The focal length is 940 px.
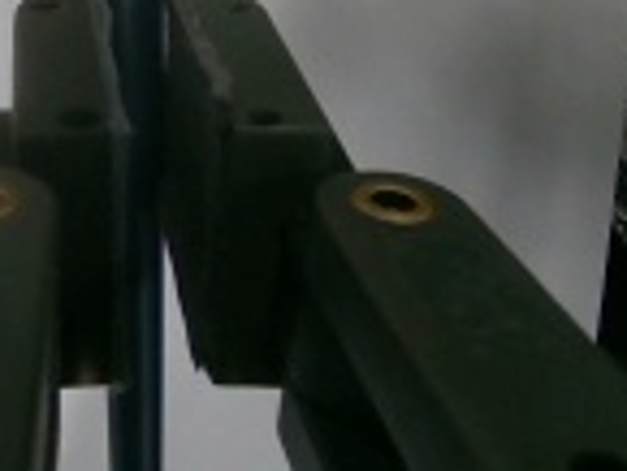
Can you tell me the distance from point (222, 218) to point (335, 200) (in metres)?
0.01

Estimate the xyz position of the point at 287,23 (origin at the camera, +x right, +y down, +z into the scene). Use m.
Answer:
(-0.007, -0.058, 0.258)

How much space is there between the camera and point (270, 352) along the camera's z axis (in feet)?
0.29

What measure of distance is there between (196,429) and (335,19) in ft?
0.42

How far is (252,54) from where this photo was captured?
0.309 ft

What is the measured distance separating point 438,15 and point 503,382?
9.44 inches

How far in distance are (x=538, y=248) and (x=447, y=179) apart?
0.093ft

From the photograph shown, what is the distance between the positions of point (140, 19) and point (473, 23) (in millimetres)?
205

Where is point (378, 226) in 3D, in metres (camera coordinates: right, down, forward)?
(0.005, -0.001, 0.076)

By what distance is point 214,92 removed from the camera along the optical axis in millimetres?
86

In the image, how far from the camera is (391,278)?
0.07m

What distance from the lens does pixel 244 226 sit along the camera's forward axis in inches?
3.30

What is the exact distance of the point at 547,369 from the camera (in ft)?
0.21

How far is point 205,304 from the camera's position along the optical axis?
8.7 cm

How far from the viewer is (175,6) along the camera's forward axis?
10.2 cm

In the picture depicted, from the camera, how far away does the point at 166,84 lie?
104 millimetres

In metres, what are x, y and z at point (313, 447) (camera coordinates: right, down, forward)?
(0.000, 0.017, 0.082)
